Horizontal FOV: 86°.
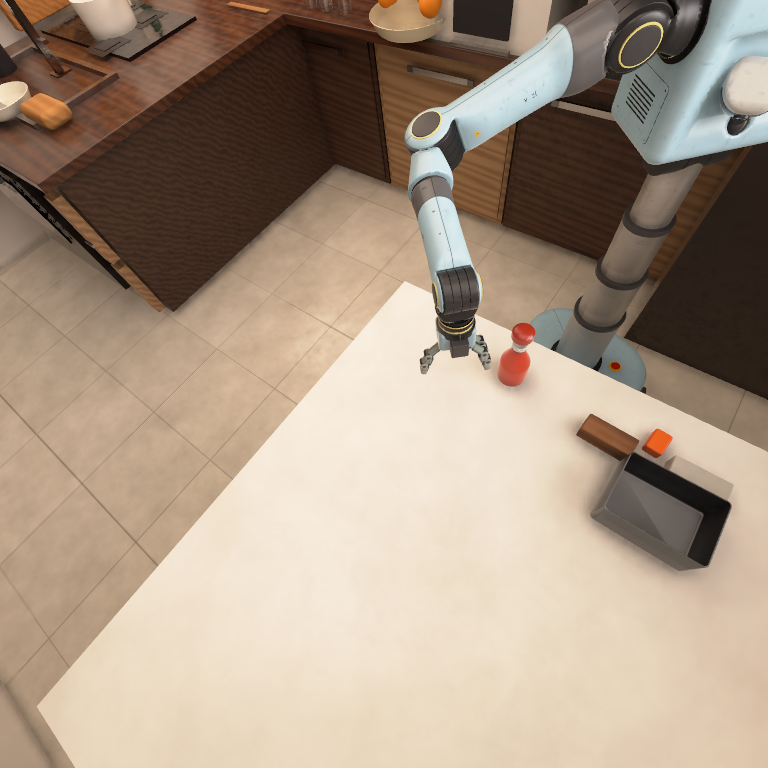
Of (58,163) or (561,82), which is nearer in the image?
(561,82)

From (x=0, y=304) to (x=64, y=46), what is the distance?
1563 millimetres

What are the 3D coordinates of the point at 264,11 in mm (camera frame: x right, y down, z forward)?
(-594, -1852, 2049)

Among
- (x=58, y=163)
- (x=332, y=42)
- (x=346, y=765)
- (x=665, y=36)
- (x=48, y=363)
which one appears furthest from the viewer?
(x=48, y=363)

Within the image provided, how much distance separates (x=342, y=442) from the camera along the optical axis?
1103 millimetres

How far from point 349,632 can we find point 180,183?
2.162m

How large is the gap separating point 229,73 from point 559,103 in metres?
1.547

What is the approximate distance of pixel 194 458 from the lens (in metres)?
1.957

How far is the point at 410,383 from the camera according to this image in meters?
1.161

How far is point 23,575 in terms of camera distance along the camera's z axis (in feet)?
5.892

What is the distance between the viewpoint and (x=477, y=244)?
7.781 ft

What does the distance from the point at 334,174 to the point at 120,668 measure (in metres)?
2.846

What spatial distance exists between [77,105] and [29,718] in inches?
99.26

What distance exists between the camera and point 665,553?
2.748 feet

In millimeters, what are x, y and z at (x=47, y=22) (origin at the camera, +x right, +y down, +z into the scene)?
(-1987, -2134, 2433)

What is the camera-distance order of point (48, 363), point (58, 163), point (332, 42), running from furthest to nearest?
point (48, 363) → point (332, 42) → point (58, 163)

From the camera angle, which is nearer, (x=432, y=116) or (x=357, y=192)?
(x=432, y=116)

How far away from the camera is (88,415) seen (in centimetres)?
215.2

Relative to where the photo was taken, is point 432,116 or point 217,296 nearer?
point 432,116

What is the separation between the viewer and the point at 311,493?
104.8cm

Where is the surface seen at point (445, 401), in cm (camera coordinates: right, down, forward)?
(16.7, 4.8, 112.1)

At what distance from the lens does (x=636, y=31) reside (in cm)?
62.7

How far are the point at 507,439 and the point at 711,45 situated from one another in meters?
0.805
